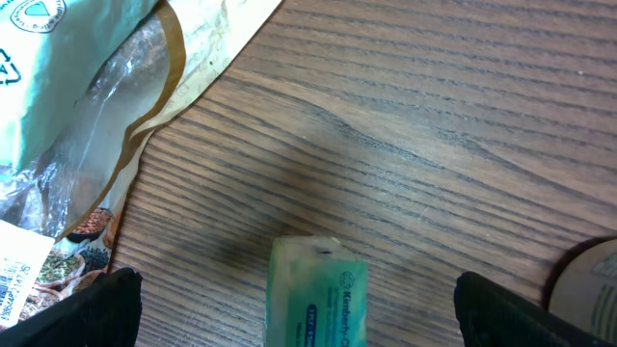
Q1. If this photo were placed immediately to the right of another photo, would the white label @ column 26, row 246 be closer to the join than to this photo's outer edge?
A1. yes

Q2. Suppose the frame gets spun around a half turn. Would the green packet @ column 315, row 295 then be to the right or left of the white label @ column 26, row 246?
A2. left

